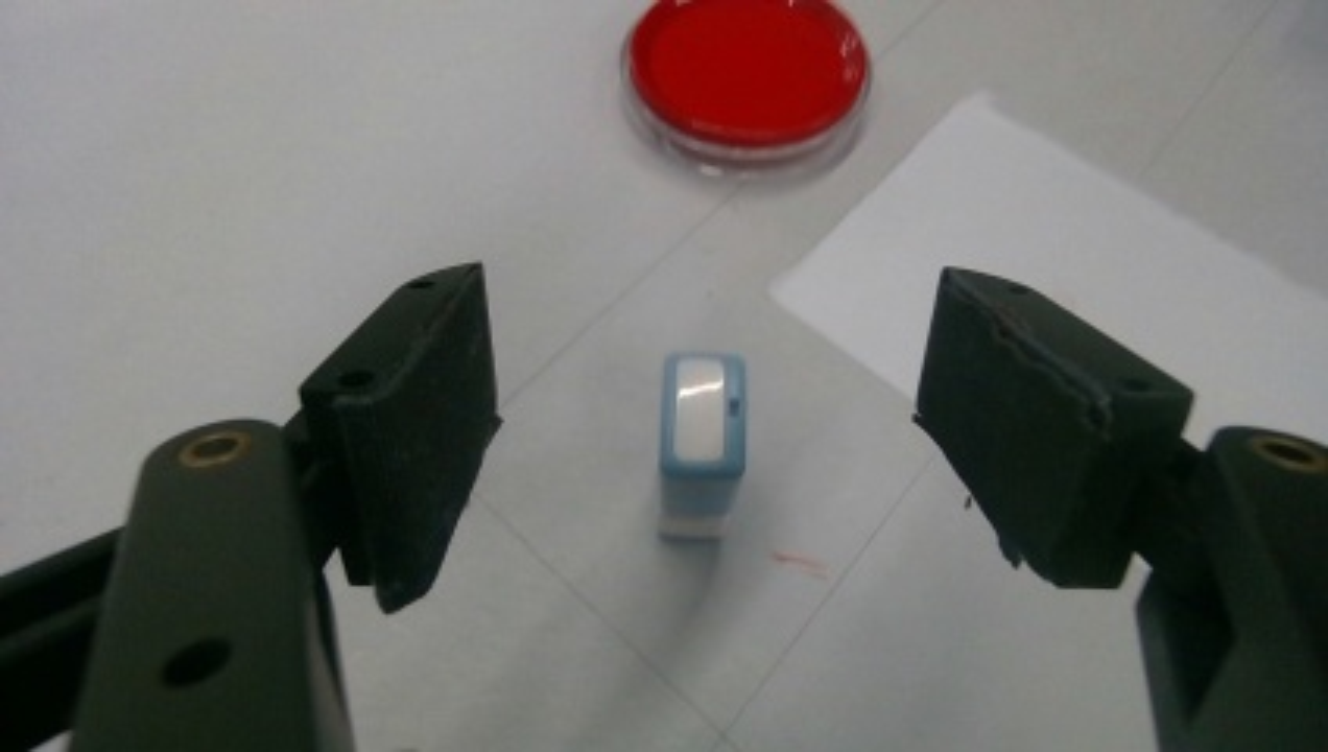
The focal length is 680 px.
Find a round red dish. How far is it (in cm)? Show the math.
Location: (750, 67)
Endpoints: (631, 75), (866, 75)
Size in pixels = 866 - 631 = 235 px
Real size ≈ 7.3 cm
Depth = focal length × real size / size in pixels = 680 × 7.3 / 235 = 21.1 cm
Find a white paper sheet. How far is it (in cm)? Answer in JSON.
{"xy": [994, 205], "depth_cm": 20.7}
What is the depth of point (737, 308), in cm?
19.1
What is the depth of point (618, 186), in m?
0.209
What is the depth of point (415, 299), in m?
0.097
